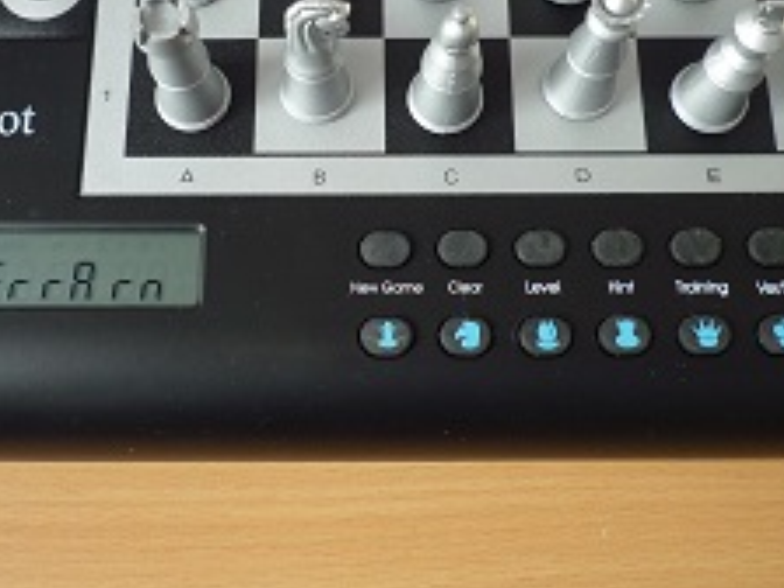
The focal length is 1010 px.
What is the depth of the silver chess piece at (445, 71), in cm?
20.2
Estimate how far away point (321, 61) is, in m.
0.203
